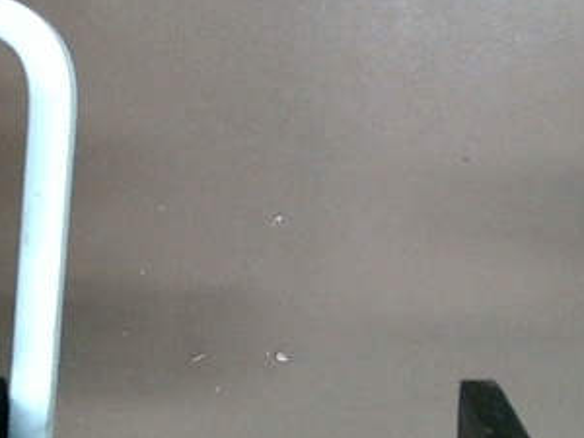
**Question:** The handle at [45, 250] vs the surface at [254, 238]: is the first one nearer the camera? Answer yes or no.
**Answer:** yes

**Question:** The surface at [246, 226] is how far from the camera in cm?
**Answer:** 29.3 centimetres

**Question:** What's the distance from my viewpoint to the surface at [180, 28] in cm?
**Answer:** 27.5 centimetres

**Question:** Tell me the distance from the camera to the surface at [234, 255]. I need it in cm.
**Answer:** 29.5 centimetres

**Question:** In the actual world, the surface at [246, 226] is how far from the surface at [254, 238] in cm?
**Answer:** 0.6 centimetres

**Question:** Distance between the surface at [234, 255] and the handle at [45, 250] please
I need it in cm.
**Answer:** 16.4 centimetres

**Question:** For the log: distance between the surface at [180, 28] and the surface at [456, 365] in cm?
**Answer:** 17.3 centimetres

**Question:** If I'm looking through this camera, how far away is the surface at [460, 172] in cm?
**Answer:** 29.8 centimetres

